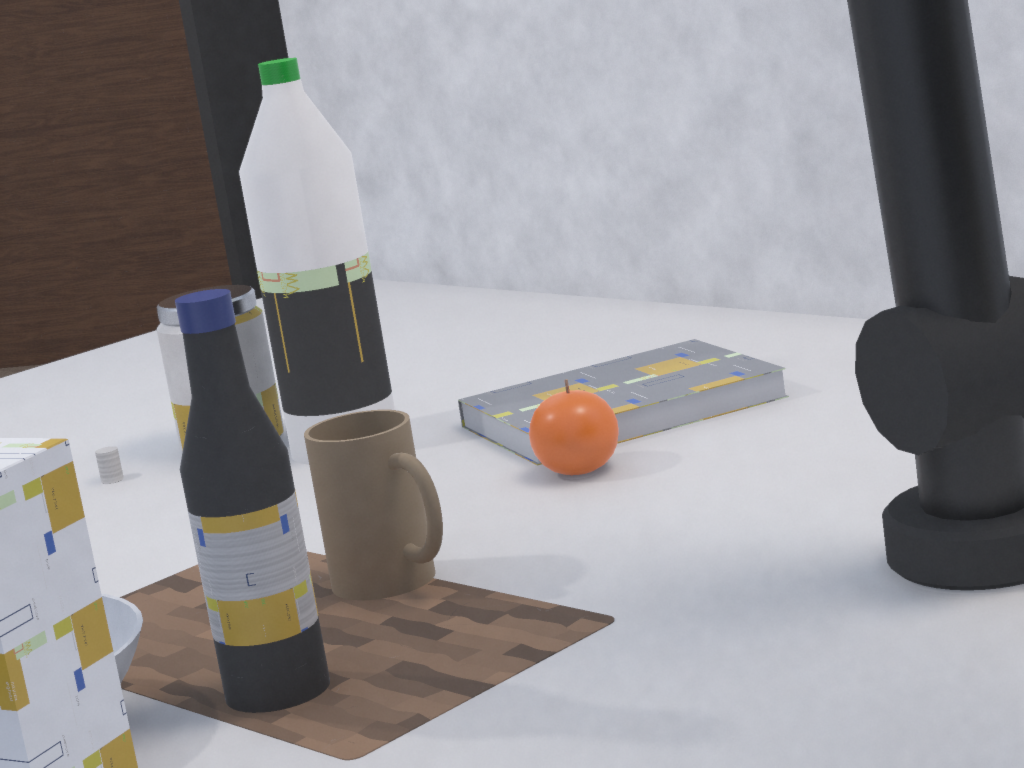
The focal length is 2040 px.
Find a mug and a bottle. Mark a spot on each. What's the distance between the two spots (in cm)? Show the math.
Mug: pixel (373, 504), depth ≈ 126.1 cm
Bottle: pixel (245, 523), depth ≈ 109.9 cm
Difference in the image plane ≈ 5.8 cm
Depth difference = 126.1 - 109.9 = 16.2 cm
Total distance = √(difference in the image plane² + depth difference²) = √(5.8² + 16.2²) = 17.2 cm
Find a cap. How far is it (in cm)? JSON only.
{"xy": [109, 465], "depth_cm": 163.0}
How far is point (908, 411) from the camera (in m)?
1.14
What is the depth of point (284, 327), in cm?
157.4
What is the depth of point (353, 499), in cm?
126.1
